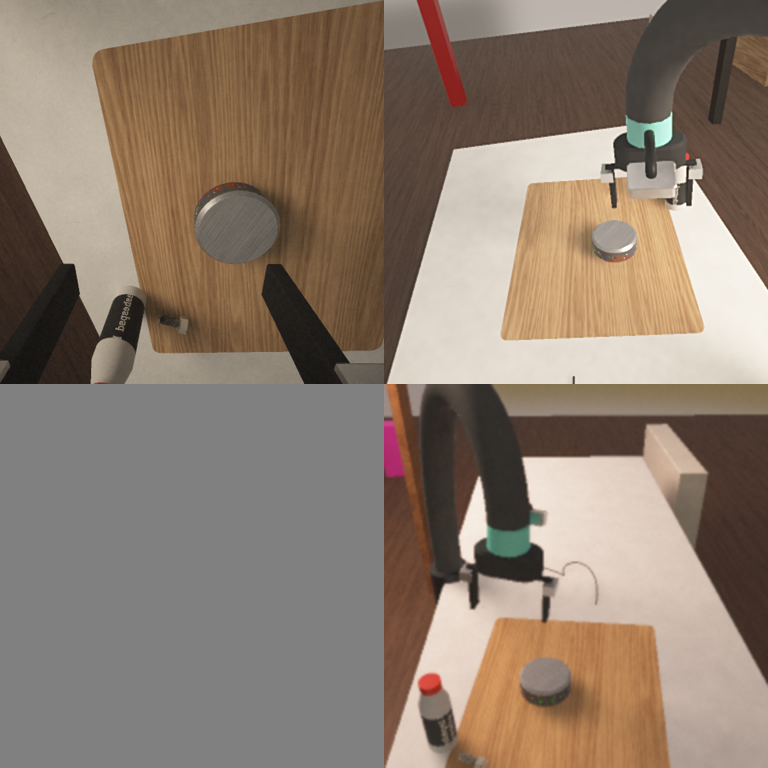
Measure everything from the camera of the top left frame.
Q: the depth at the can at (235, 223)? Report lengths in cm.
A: ~23.4 cm
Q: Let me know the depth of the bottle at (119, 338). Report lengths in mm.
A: ~234 mm
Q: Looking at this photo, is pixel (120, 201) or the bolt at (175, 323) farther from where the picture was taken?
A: the bolt at (175, 323)
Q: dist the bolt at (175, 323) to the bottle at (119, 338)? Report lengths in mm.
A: ~97 mm
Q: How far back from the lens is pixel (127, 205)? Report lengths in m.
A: ~0.262 m
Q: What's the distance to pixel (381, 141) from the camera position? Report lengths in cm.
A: ~24.6 cm
